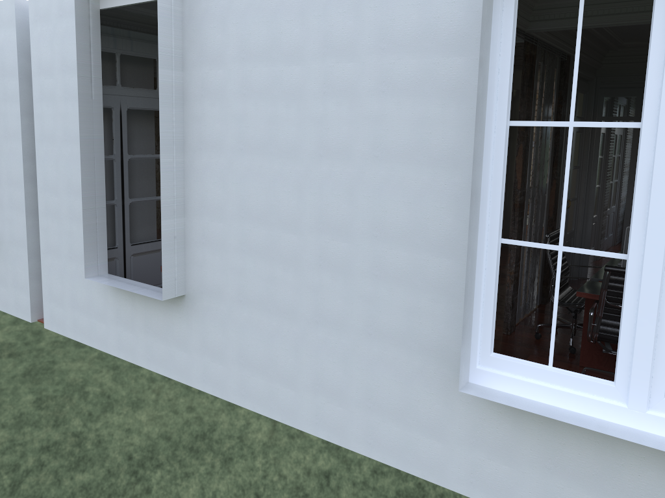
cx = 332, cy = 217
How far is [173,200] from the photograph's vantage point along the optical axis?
13.2 ft

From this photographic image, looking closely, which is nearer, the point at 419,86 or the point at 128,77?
the point at 419,86

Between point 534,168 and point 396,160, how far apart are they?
10.4 ft

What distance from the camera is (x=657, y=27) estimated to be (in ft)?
7.36

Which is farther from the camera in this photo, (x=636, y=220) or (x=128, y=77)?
(x=128, y=77)

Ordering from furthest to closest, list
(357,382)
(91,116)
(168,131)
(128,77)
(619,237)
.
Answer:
(619,237)
(128,77)
(91,116)
(168,131)
(357,382)

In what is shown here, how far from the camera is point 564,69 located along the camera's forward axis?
20.3 ft

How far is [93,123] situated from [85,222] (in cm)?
78

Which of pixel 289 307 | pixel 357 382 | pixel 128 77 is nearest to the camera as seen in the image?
pixel 357 382

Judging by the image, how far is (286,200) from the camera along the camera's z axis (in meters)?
3.56

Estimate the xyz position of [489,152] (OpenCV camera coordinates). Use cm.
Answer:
(73, -30, 266)

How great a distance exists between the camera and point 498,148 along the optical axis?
2.65 meters

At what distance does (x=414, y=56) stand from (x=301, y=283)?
1.51 m

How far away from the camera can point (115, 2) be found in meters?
4.31

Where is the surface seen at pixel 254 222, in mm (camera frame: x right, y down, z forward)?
(-509, 38, 3740)

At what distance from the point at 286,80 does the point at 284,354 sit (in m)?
1.73

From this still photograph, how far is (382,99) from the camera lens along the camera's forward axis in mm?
3106

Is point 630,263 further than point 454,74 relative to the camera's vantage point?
No

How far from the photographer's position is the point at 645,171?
7.61 ft

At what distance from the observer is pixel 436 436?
3134 millimetres

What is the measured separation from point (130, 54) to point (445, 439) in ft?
14.6

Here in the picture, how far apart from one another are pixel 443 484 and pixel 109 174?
436 cm

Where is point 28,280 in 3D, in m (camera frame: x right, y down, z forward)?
(-2.90, 0.61, 5.50)
